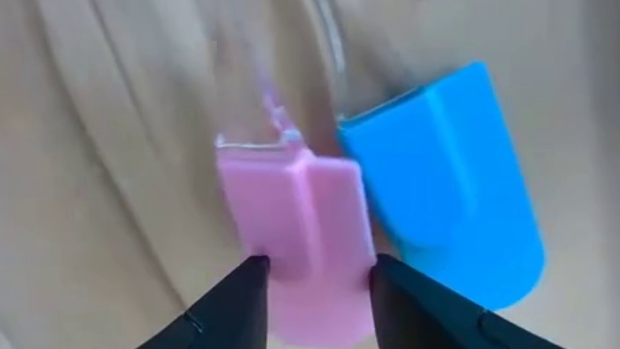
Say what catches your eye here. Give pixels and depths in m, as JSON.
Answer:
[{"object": "blue spatula", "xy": [447, 183], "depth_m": 0.100}, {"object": "pink spatula", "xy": [306, 234], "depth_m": 0.101}]

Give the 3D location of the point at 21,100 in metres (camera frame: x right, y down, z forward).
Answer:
(-0.066, -0.017, 0.101)

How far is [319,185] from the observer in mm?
96

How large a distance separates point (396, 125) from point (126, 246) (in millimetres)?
73

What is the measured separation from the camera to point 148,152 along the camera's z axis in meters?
0.105

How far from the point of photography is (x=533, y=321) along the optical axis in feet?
0.388

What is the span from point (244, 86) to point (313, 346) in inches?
2.63

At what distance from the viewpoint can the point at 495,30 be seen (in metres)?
0.095

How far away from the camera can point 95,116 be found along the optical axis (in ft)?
0.335

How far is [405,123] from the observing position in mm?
96

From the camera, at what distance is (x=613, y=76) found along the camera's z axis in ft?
0.319

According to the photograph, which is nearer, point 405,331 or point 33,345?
point 405,331

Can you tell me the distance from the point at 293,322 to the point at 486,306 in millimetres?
47

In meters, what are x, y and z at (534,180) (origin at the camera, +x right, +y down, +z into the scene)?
(0.050, 0.002, 0.105)

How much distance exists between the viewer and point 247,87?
3.91 inches

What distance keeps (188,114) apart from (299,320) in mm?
56

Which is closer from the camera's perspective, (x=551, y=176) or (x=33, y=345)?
(x=551, y=176)
